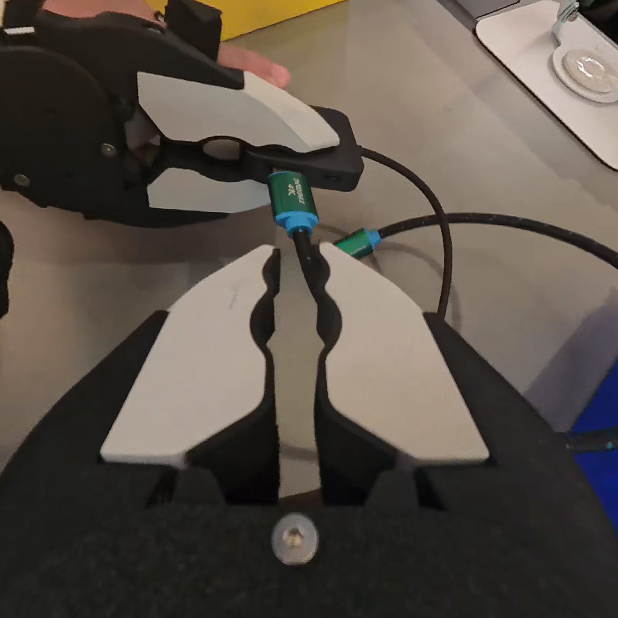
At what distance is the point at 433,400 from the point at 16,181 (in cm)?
18.8

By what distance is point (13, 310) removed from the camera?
214 mm

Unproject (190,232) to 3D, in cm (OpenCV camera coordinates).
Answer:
(-8.2, -5.3, 25.2)

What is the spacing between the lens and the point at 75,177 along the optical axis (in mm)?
160

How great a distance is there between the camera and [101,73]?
0.132 meters

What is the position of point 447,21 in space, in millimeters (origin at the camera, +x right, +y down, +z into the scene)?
(151, -316, 392)

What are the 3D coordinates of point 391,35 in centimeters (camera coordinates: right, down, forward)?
(8.4, -28.0, 36.5)

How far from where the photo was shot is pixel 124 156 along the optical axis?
16.1 centimetres

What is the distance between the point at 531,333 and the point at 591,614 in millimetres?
265

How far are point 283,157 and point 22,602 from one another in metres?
0.164

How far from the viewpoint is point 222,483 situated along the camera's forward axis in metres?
0.074

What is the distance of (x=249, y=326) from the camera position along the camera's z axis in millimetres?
90

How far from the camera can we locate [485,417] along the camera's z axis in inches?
2.84

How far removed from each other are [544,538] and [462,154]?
1.106 ft

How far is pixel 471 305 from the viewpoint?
279mm

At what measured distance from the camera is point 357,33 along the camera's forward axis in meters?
0.355

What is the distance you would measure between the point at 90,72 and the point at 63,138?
0.099 feet
